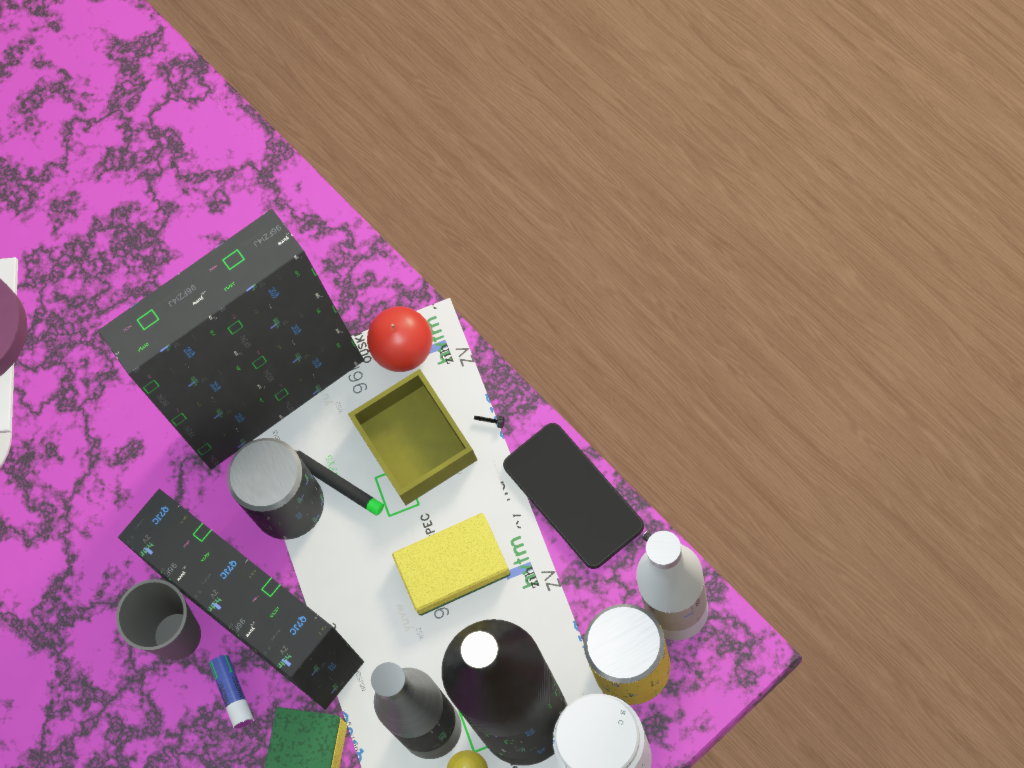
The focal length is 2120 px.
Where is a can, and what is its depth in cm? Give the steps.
Position in the image: (627, 653)
Edges: (590, 666), (664, 642)
Size in the image = sqrt((664 - 590)^2 + (666 - 642)^2) = 78 px
Actual size ≈ 7.1 cm
Distance = focal length * actual size / size in the image = 2120 * 7.1 / 78 = 193.0 cm
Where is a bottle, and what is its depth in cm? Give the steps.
Position in the image: (504, 690)
Edges: (466, 719), (547, 666)
Size in the image = sqrt((547 - 466)^2 + (719 - 666)^2) = 97 px
Actual size ≈ 8.2 cm
Distance = focal length * actual size / size in the image = 2120 * 8.2 / 97 = 179.2 cm
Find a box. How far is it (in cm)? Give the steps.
Position in the image: (235, 340)
Edges: (152, 401), (321, 283)
Size in the image = sqrt((321 - 152)^2 + (401 - 283)^2) = 206 px
Actual size ≈ 19.1 cm
Distance = focal length * actual size / size in the image = 2120 * 19.1 / 206 = 196.6 cm
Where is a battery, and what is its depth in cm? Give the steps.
Position in the image: (231, 691)
Edges: (217, 657), (244, 725)
Size in the image = sqrt((244 - 217)^2 + (725 - 657)^2) = 73 px
Actual size ≈ 7.2 cm
Distance = focal length * actual size / size in the image = 2120 * 7.2 / 73 = 209.1 cm
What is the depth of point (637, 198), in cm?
317.5
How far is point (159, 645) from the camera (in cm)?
201.3
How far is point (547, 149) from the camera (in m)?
3.221
